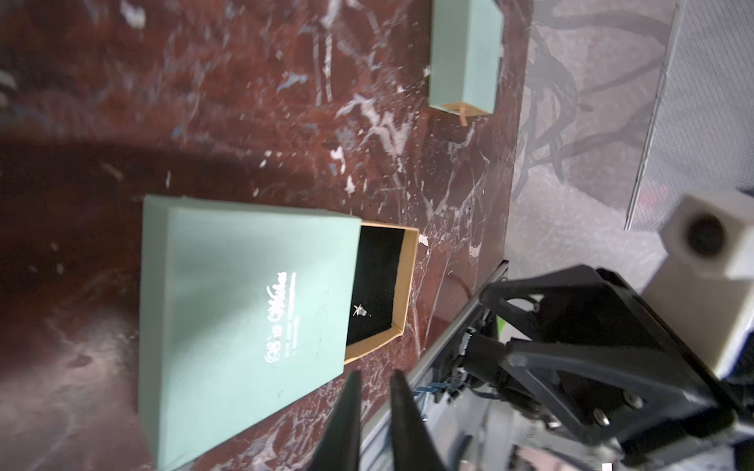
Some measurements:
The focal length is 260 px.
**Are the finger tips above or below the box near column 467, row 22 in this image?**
below

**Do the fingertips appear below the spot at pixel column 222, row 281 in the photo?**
yes

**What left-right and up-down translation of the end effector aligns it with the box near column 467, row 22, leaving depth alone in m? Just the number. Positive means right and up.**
[0.079, 0.138]

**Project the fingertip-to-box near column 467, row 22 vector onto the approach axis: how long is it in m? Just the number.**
0.215

